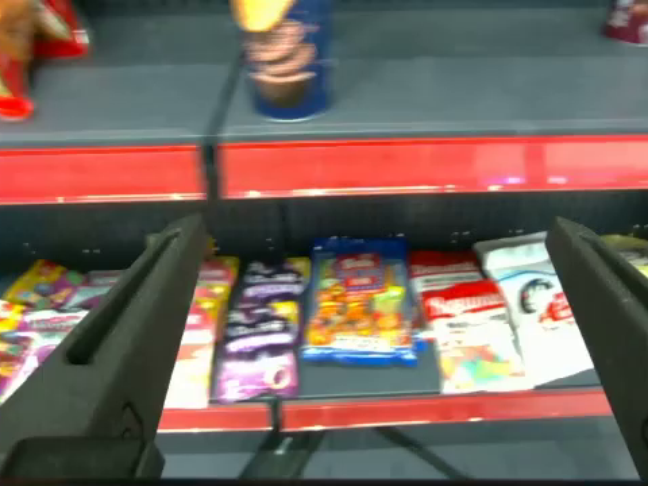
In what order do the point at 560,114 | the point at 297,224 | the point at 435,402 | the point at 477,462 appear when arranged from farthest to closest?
the point at 477,462
the point at 297,224
the point at 435,402
the point at 560,114

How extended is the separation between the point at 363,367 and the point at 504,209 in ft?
1.21

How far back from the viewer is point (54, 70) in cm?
44.1

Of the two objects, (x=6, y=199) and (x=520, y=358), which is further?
(x=520, y=358)

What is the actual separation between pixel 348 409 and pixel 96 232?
0.54 meters

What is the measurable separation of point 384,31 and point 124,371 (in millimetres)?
487

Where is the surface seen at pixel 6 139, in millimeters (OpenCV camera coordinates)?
(-234, -76, 339)

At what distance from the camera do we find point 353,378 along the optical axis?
2.053ft

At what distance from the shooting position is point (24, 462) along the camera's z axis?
0.209 ft

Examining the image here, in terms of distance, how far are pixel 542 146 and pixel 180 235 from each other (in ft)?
0.94

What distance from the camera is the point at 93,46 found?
0.48 m

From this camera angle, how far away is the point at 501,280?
0.69m

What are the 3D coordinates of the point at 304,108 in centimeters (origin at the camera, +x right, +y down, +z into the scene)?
(-1.4, -10.0, 33.3)

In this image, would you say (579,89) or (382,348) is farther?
(382,348)

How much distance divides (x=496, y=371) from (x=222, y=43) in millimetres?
547

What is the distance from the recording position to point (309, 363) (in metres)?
0.64

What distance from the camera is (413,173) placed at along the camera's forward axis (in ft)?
1.06

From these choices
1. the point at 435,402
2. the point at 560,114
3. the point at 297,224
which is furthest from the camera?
the point at 297,224

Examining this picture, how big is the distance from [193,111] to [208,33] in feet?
0.62

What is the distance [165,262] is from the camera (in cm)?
10.8

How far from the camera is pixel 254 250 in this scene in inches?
31.18

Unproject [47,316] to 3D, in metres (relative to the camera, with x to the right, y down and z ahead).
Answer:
(-0.434, 0.117, 0.716)

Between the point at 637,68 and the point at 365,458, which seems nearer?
the point at 637,68
